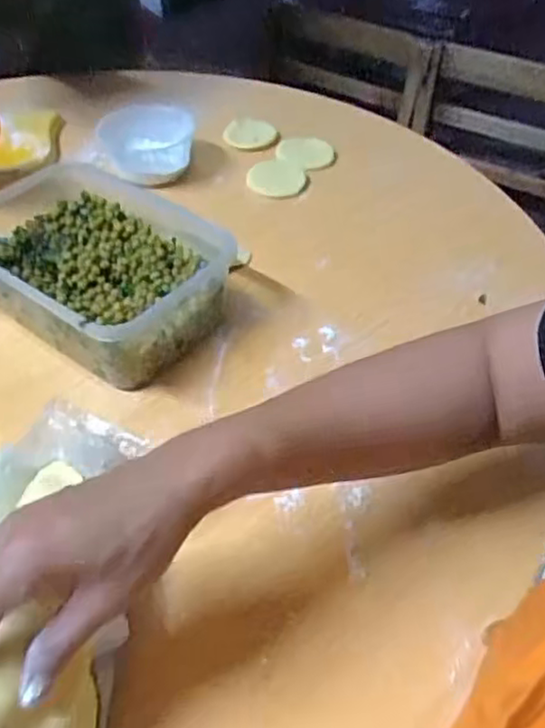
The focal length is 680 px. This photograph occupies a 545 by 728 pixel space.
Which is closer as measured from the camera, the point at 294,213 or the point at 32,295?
the point at 32,295

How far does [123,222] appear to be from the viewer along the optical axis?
2.124 feet

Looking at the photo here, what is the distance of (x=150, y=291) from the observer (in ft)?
2.044

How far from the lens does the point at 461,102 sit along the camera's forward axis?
43.29 inches

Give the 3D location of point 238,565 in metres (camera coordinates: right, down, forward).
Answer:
(-0.023, 0.137, 0.472)

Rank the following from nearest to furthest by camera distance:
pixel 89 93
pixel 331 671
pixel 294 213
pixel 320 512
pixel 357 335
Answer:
pixel 331 671 → pixel 320 512 → pixel 357 335 → pixel 294 213 → pixel 89 93

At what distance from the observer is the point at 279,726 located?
1.345 feet

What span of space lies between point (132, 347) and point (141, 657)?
23.4 centimetres

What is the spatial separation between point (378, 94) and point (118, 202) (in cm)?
72.0

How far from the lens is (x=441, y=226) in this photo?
74.5 centimetres

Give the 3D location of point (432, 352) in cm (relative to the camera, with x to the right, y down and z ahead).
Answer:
(9.8, -0.8, 41.5)

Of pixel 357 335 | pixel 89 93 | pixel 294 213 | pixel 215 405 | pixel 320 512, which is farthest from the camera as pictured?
pixel 89 93

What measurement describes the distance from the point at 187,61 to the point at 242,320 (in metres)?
0.580

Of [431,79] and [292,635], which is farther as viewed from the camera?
[431,79]

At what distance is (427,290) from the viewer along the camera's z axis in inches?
26.28

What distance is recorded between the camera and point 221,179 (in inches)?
31.19

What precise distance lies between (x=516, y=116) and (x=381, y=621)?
949 mm

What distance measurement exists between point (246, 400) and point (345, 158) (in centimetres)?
41.3

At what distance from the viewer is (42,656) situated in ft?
1.074

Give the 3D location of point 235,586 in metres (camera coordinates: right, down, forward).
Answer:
(-0.024, 0.147, 0.460)

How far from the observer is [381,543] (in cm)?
48.1

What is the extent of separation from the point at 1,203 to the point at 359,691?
0.553 metres

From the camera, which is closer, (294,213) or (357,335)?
(357,335)
